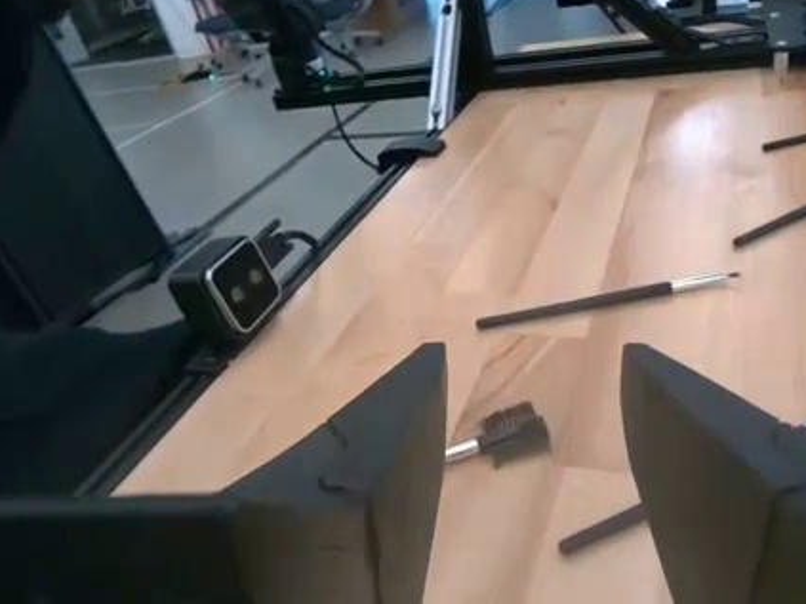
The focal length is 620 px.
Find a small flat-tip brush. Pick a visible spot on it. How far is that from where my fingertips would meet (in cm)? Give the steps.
Where the fingertips would meet: at (541, 371), depth ≈ 10.9 cm
Small flat-tip brush: at (513, 439), depth ≈ 26.4 cm
Ahead = object depth - fingertip depth = 26.4 - 10.9 = 15.5 cm
Right of the fingertips ≈ 0.3 cm
Down from the fingertips ≈ 5.5 cm
Straight-line distance = √(ahead² + right² + down²) = √(15.5² + 0.3² + 5.5²) = 16.4 cm
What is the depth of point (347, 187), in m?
2.643
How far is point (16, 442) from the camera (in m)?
0.474
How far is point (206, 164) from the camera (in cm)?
329.3
